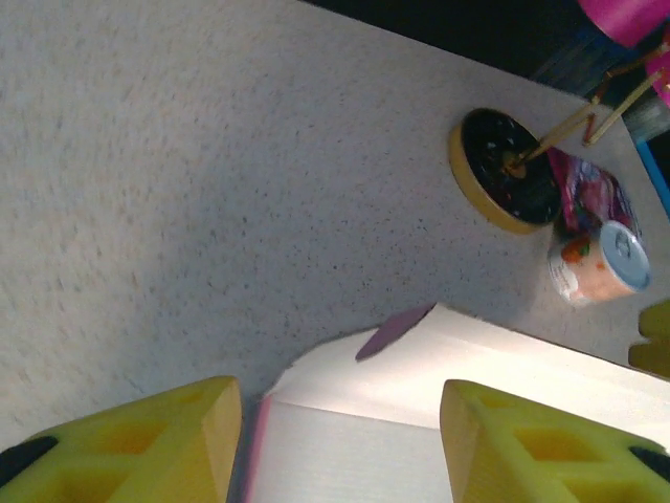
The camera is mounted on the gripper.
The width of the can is 68 millimeters.
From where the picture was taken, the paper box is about 281 millimeters away.
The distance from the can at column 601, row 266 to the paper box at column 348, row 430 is 301 millimeters.
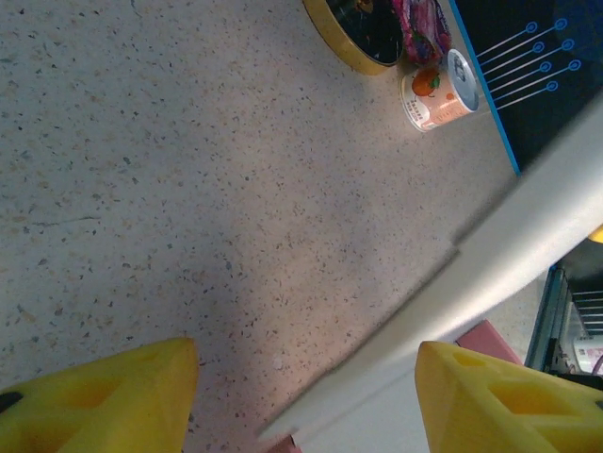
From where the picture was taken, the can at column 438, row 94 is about 408 millimeters away.
